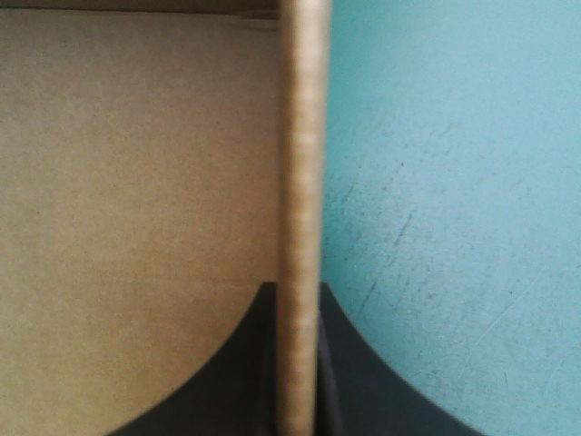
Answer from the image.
how far is pixel (232, 412) from pixel (576, 405) in real life
Report lengths in inches. No need to be exact. 12 inches
How much distance separates the camera from pixel (542, 344) (inches)? No need to be exact. 11 inches
Please compute the straight-line distance between pixel (526, 359) and pixel (349, 379). Report lengths in inches. No need to be exact. 11 inches
Let me check the distance from pixel (415, 34) to pixel (542, 344). Report lengths in inches. No need to be exact. 9 inches
Which is closer to the camera if you compare pixel (576, 405) and pixel (232, 412)? pixel (232, 412)
Depth check: is pixel (526, 359) in front of pixel (415, 34) from the camera's point of view? Yes or no? yes
